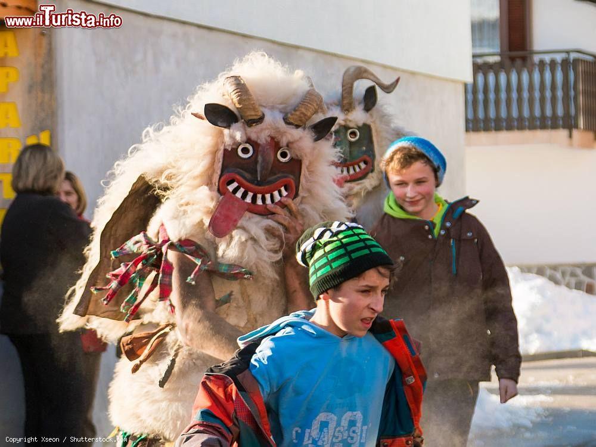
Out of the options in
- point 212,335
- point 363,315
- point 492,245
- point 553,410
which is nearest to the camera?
point 363,315

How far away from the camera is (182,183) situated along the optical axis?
6.95 meters

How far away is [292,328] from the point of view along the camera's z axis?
5.07m

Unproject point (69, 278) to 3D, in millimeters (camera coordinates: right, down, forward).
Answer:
(-1230, 294, 9493)

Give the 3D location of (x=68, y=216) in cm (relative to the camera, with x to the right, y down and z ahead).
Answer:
(-122, -4, 935)

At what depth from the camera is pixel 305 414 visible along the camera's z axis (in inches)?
194

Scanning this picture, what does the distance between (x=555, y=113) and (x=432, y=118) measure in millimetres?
10084

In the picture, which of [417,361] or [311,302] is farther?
[311,302]

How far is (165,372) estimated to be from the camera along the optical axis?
264 inches

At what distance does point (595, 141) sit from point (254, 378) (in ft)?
83.0

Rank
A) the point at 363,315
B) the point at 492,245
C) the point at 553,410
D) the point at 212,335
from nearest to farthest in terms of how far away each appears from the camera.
the point at 363,315 < the point at 212,335 < the point at 492,245 < the point at 553,410

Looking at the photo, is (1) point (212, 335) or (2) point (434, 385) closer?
(1) point (212, 335)

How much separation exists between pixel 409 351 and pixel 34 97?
19.9 ft

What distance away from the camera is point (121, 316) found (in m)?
7.49

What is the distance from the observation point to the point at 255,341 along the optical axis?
4969 mm

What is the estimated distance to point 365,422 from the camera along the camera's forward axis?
16.5 ft

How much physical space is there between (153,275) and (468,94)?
23.2 meters

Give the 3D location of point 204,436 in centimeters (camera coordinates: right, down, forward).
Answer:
(-23, 52, 432)

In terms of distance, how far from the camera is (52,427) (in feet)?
30.9

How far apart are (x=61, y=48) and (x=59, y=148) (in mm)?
621

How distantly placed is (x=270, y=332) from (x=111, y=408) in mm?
2410

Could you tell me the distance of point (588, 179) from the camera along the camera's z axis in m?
29.3

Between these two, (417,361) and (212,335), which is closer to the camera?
(417,361)
